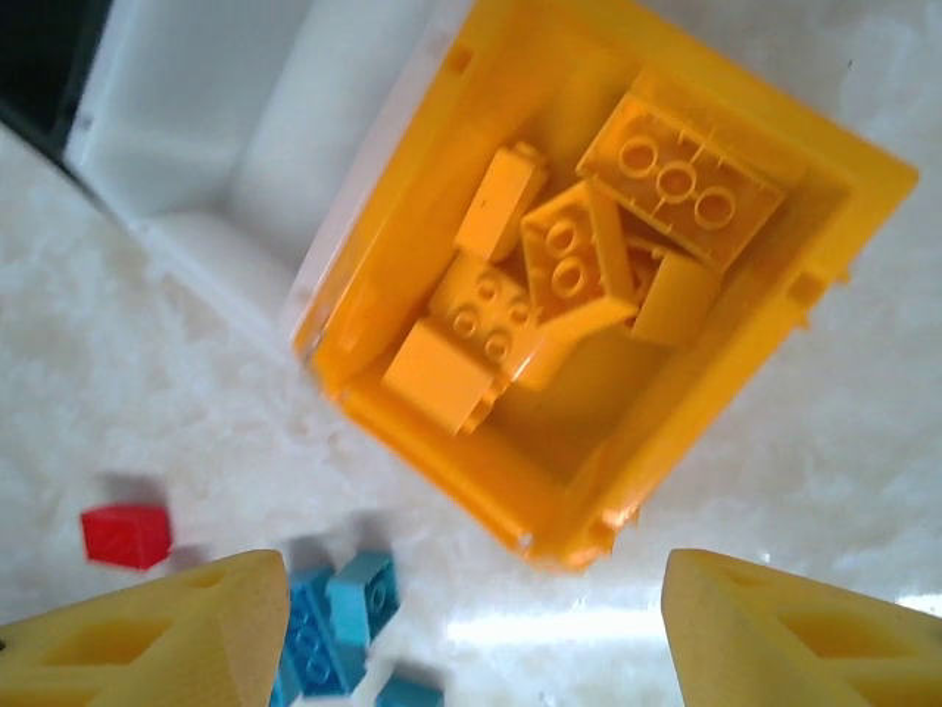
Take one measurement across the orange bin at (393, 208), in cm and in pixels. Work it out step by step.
Actual size ≈ 17.2 cm
Opposite edges: (411, 466), (721, 58)
Size in the image = sqrt((721 - 411)^2 + (466 - 58)^2) = 512 px
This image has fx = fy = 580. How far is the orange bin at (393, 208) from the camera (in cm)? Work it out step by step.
Distance = focal length * actual size / size in the image = 580 * 17.2 / 512 = 19.5 cm
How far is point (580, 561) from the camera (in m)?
0.180
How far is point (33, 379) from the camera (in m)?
0.372
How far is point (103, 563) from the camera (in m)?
0.343
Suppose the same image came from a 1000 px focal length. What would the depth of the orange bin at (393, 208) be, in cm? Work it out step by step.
Distance = focal length * actual size / size in the image = 1000 * 17.2 / 512 = 33.6 cm
